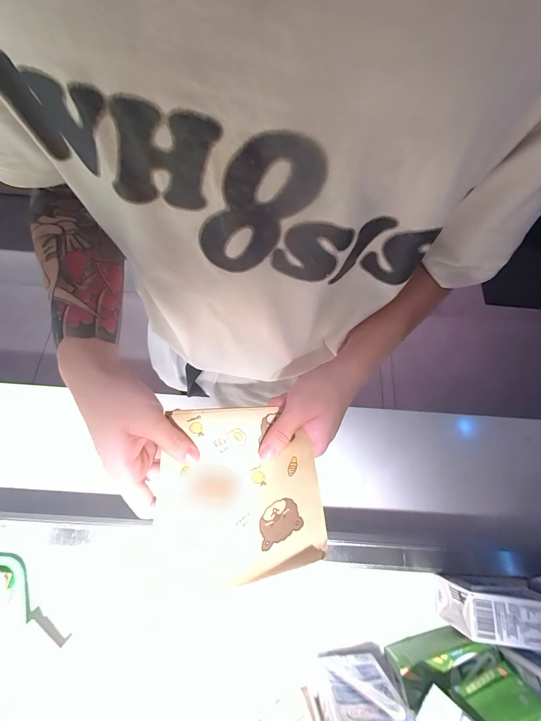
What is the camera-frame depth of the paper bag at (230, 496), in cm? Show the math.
Edge pixels: (239, 408), (239, 585)
Physical size across the line of sight ≈ 15.1 cm
Size in pixels = 585 - 408 = 177 px
Focal length ≈ 310 px
Distance = focal length × physical size / size in pixels = 310 × 15.1 / 177 = 26.4 cm
